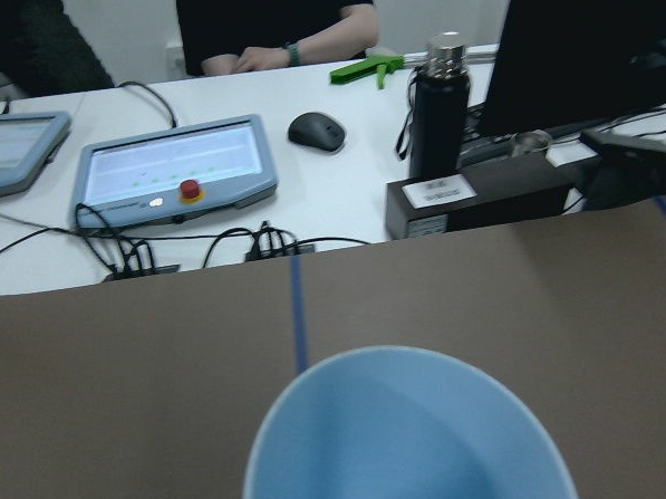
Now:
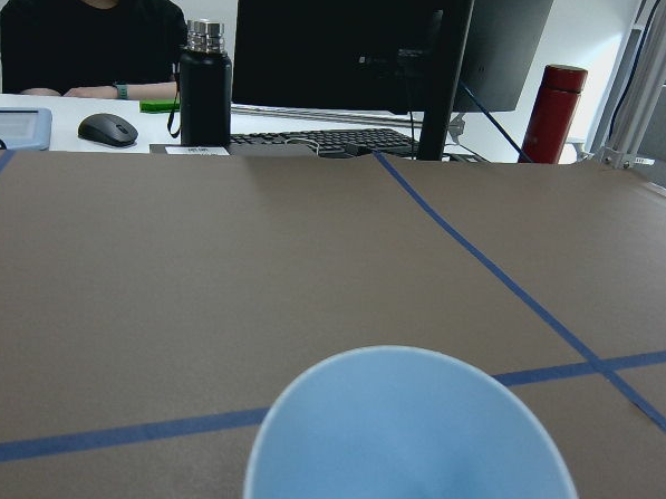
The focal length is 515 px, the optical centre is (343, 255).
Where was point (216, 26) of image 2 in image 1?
[460, 49]
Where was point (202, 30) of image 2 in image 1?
[443, 56]
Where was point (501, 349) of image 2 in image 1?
out of view
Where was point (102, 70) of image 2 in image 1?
[271, 24]
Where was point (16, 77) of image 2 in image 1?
[193, 45]
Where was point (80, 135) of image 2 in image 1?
[289, 140]
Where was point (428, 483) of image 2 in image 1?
out of view
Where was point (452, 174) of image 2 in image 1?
out of view
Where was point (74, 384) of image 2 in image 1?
out of view
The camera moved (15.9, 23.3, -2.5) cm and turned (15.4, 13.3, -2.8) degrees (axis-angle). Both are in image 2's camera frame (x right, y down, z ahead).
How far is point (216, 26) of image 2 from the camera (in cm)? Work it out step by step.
Same point in image 1: (460, 49)
Lens distortion: small
Without the rotation = (460, 49) rotated by (-15.4, -13.3, 2.8) degrees = (340, 203)
Parallax in y = 203 - 26 = 177 px
Pixels from centre = 203 - 255 = -52 px
Depth = (focal length · move down - pixels from centre · move ahead) / parallax = (515 · 23.3 - (-52) · (-2.5)) / 177 = (11999.5 - 130) / 177 = 11869.5 / 177 = 67.1 cm
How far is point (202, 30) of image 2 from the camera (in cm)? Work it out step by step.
Same point in image 1: (443, 56)
Lens distortion: small
Without the rotation = (443, 56) rotated by (-15.4, -13.3, 2.8) degrees = (325, 208)
Parallax in y = 208 - 30 = 178 px
Pixels from centre = 208 - 255 = -47 px
Depth = (focal length · move down - pixels from centre · move ahead) / parallax = (515 · 23.3 - (-47) · (-2.5)) / 178 = (11999.5 - 117.5) / 178 = 11882 / 178 = 66.8 cm
